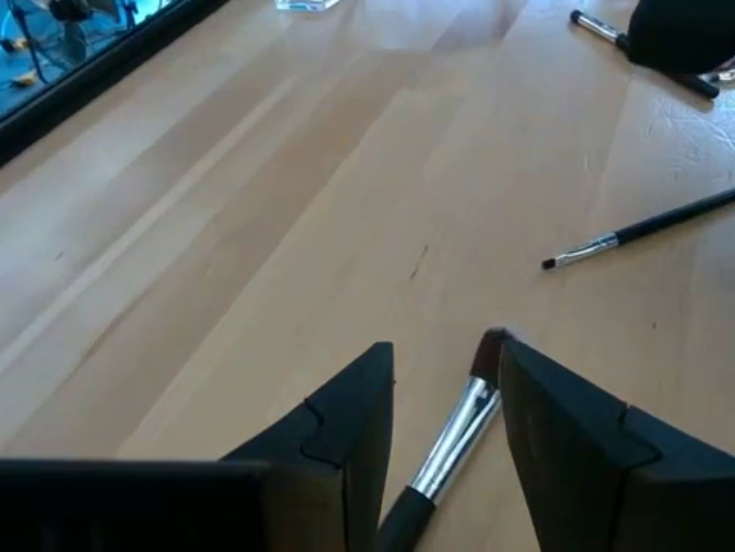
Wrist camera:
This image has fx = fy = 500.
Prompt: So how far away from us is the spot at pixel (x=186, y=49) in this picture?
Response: 43.4 centimetres

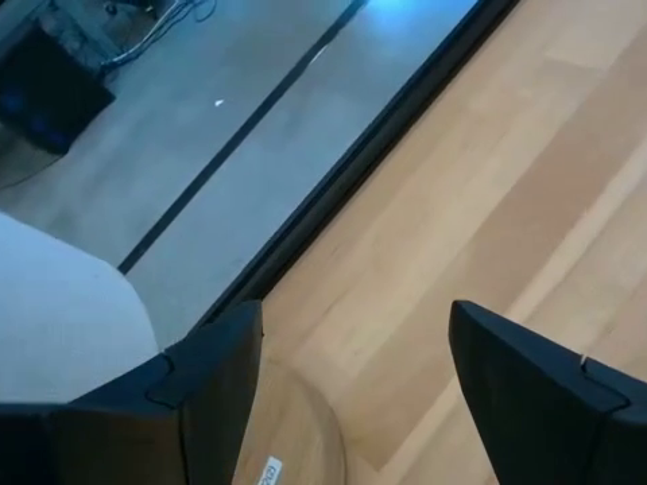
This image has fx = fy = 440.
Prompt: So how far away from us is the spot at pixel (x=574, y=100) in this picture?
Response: 32.0 centimetres

